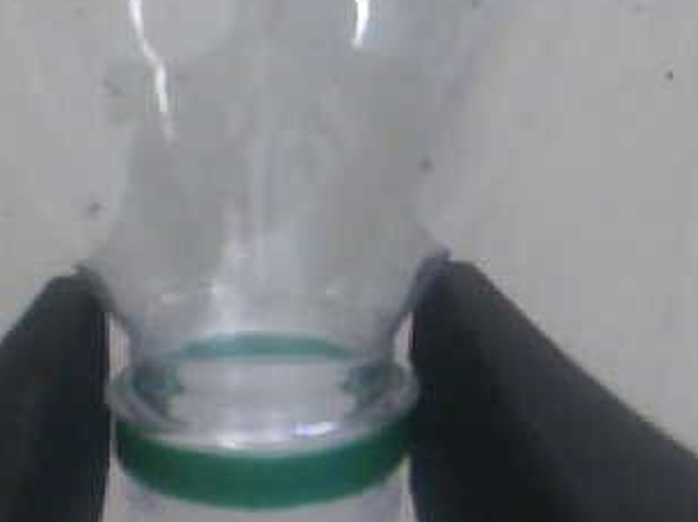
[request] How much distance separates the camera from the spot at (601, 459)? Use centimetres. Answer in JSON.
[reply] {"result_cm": 8.7}
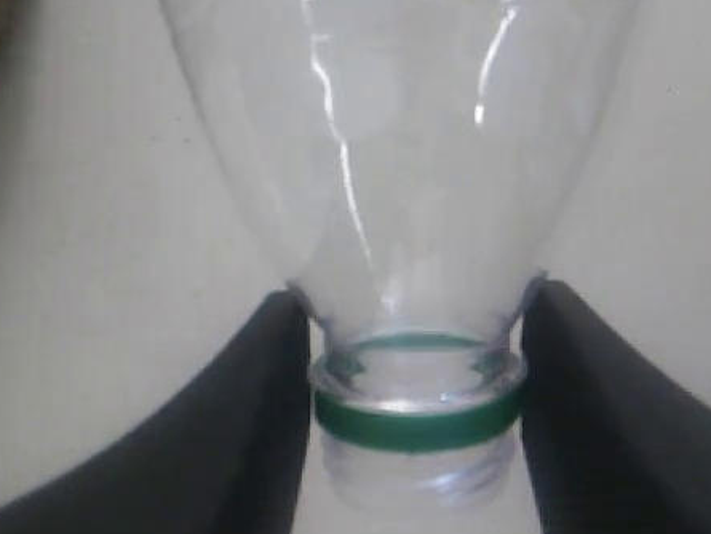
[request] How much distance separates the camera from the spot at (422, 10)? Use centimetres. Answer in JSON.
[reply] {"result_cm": 27.5}
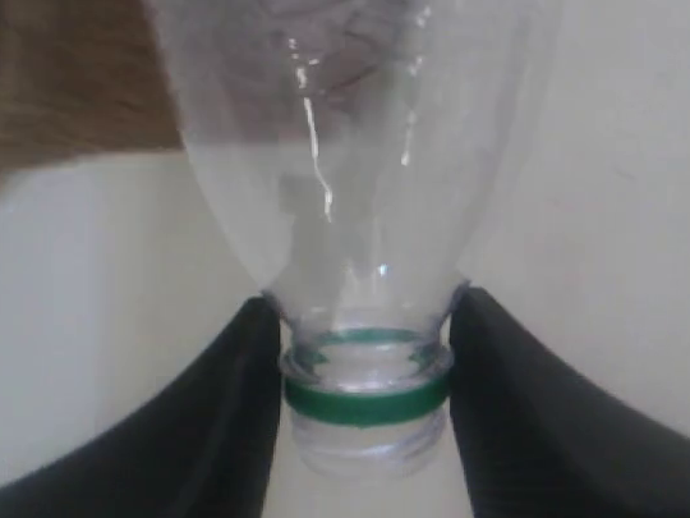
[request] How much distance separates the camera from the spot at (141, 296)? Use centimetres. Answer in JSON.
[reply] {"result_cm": 51.5}
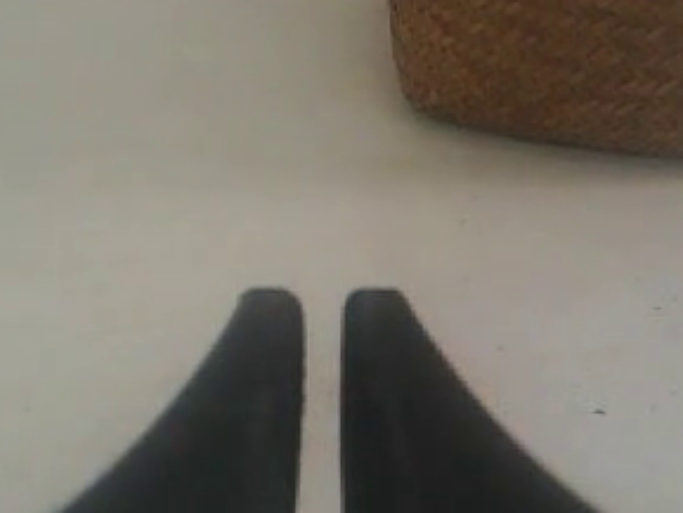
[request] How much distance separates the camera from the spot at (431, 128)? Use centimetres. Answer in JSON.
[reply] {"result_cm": 48.2}
